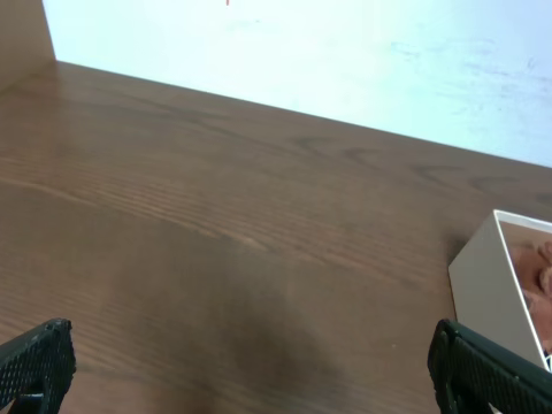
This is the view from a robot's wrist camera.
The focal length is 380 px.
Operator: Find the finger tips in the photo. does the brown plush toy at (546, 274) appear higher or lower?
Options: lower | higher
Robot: higher
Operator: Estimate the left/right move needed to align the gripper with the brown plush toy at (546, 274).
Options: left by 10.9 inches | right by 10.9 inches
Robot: right by 10.9 inches
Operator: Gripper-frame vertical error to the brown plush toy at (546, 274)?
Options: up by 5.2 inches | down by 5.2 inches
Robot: down by 5.2 inches
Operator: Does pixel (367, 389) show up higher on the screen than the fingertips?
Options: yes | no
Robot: no
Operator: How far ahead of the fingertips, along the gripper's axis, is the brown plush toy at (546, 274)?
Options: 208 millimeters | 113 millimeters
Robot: 208 millimeters
